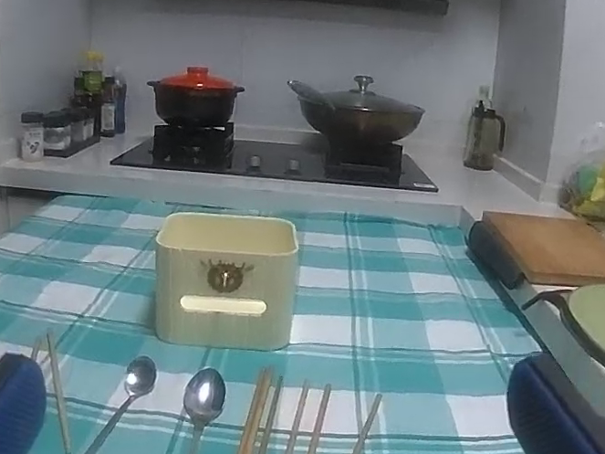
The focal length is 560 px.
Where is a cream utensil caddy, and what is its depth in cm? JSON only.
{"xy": [225, 269], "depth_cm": 61.6}
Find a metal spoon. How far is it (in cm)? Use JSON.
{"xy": [139, 381], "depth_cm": 54.4}
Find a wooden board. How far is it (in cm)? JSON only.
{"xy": [565, 249], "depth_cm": 81.7}
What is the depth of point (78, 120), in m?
1.401
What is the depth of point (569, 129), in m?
1.165
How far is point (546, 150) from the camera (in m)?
1.214
